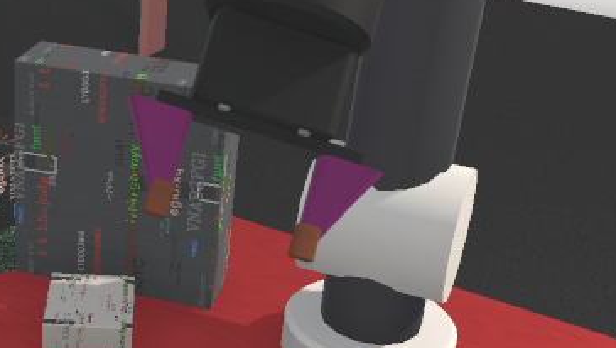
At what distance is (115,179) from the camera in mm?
897

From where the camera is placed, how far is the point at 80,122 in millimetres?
882

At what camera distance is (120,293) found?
2.903ft

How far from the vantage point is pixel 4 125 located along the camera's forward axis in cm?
104.7

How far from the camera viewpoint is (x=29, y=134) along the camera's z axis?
35.19 inches

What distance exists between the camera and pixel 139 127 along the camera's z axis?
0.447 m

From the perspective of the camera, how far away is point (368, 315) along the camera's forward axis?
839 mm

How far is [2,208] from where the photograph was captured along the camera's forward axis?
1.001 meters

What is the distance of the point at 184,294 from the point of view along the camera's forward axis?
3.043 ft
